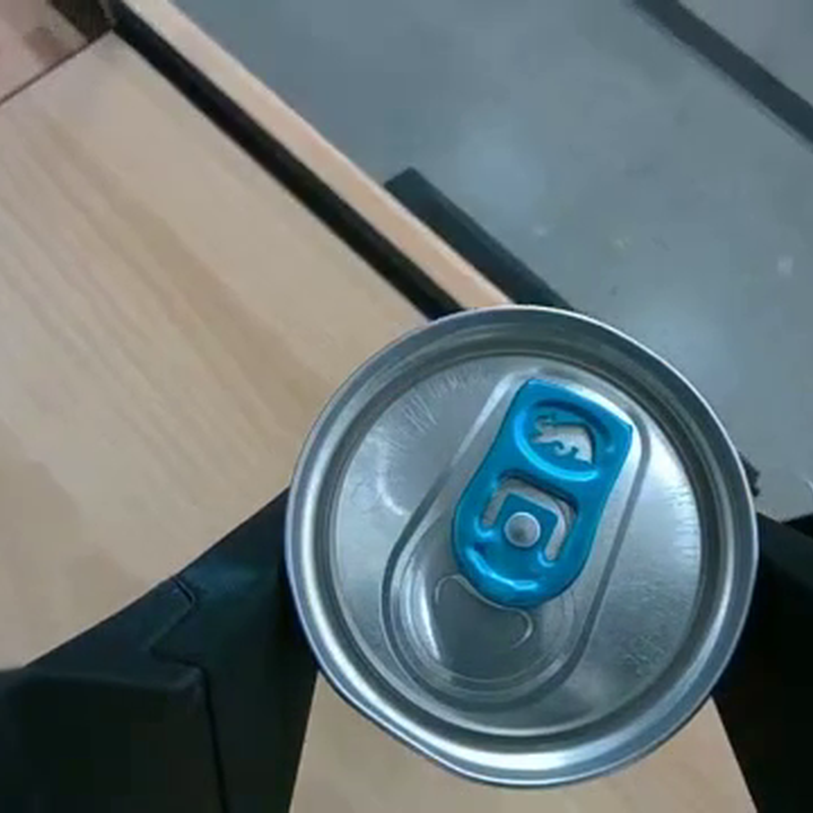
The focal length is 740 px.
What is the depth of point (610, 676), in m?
0.08
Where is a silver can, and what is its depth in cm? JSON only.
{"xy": [525, 522], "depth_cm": 7.8}
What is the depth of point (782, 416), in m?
1.19
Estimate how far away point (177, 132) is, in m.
0.28
